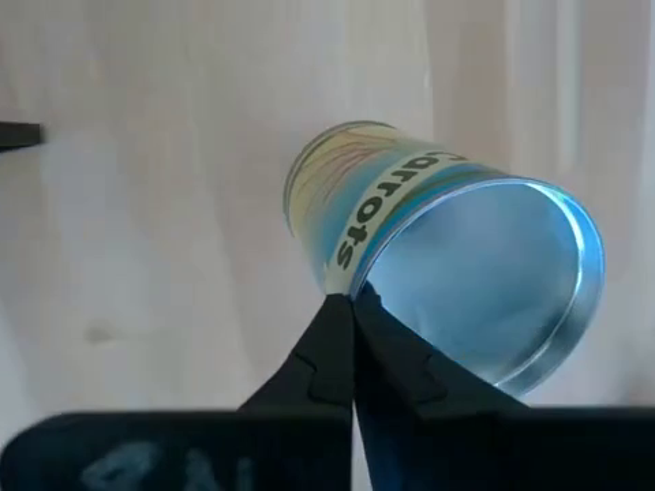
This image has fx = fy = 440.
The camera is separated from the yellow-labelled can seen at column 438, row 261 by 0.135 m.
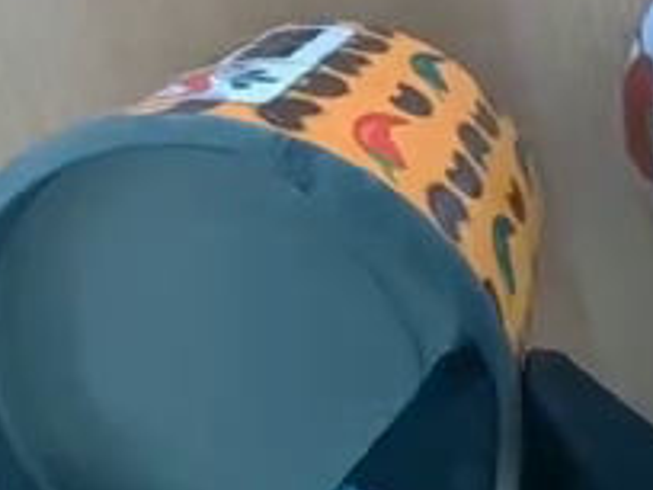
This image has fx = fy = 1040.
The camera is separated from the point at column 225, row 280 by 0.110 m.
